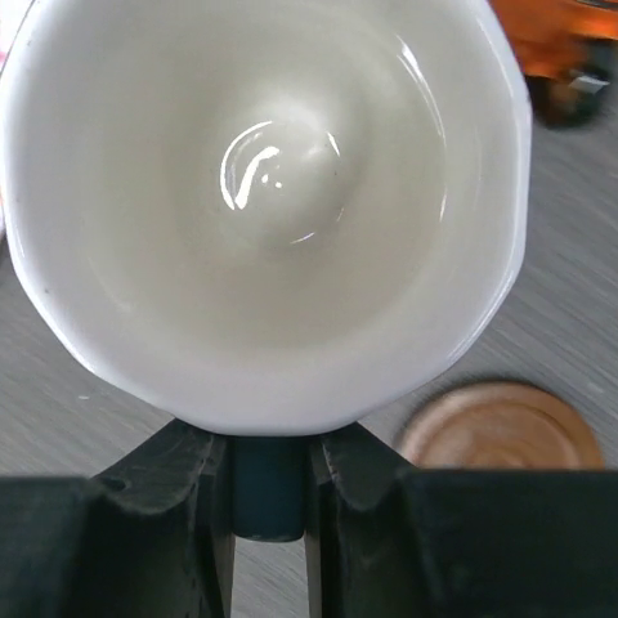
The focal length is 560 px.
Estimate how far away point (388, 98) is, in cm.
9.6
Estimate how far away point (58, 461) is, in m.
0.32
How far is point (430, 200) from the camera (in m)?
0.09
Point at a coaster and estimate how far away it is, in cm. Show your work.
Location: (500, 425)
Edges: (407, 423), (589, 425)
Size in the image = √((589 − 407)² + (425 − 423)²) = 182 px
True size ≈ 9.2 cm
Distance from the camera = focal length × true size / size in the image = 560 × 9.2 / 182 = 28.3 cm
